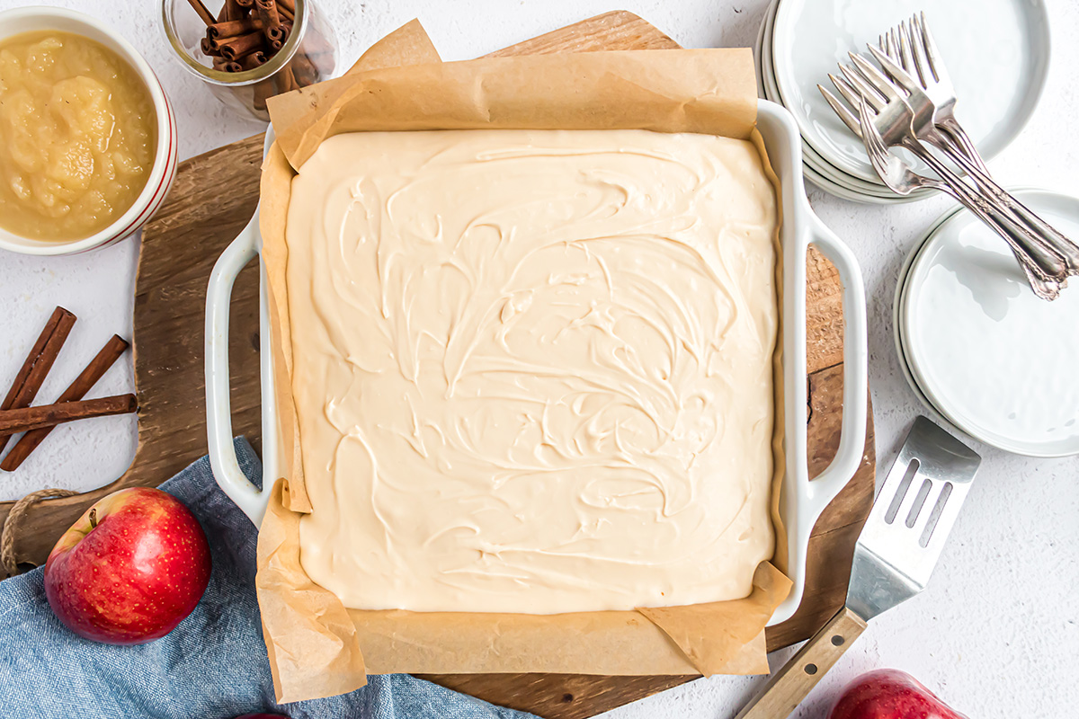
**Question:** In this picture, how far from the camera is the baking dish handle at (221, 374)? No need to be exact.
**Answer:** 375 mm.

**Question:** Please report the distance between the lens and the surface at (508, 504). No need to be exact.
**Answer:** 397 mm.

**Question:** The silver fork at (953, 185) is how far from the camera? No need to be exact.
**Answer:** 421 mm.

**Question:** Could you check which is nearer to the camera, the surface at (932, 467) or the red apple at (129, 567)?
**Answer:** The red apple at (129, 567).

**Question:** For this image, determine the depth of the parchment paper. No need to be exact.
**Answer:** 388 mm.

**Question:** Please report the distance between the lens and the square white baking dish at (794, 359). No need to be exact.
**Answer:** 387 mm.

